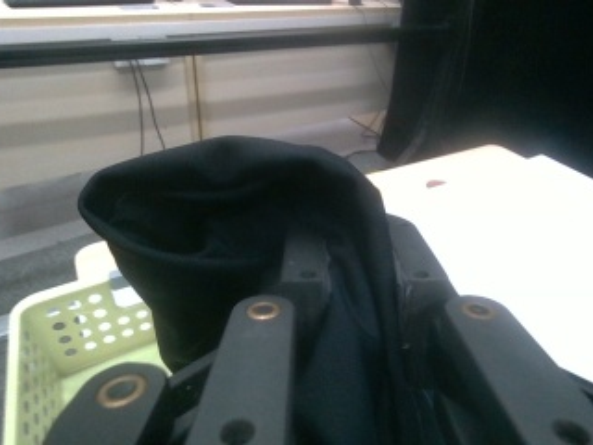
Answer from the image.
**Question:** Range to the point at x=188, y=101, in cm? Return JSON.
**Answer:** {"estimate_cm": 145.4}

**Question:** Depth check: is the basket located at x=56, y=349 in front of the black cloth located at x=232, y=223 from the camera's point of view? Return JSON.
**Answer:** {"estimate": false}

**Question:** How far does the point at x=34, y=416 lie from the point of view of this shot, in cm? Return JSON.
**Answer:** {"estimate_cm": 25.5}

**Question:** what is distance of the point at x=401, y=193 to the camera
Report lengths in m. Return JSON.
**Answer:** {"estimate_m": 0.640}

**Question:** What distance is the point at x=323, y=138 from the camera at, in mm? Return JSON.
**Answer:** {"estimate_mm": 2062}

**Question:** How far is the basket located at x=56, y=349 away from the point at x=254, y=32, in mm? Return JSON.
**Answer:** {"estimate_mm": 1063}

